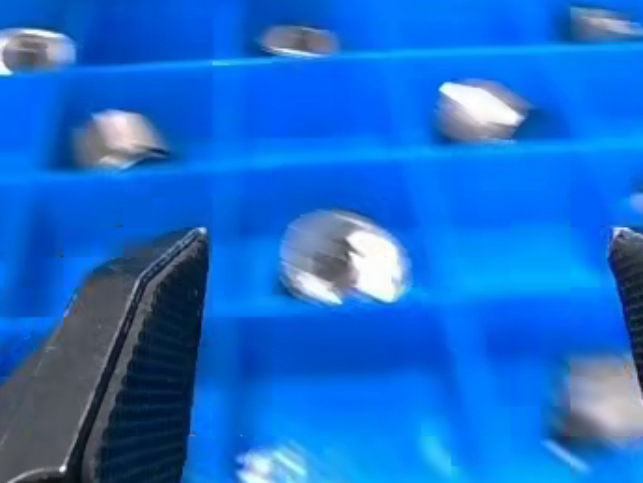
Q: What distance is the spot at column 77, row 103 from the camera at? Don't use digits.
A: twenty-four centimetres
Q: does the camera sit more than 12 centimetres from the spot at column 401, row 165
(yes/no)
A: yes
Q: Compute the depth of the spot at column 355, row 331 in camera coordinates. Don't use digits.
A: nineteen centimetres
Q: Estimate the distance from the camera to the spot at column 129, row 355. Don't use digits.
A: seven centimetres
Q: From where this photo was taken, how far away is the spot at column 420, row 187? Don't use digits.
A: twenty-one centimetres
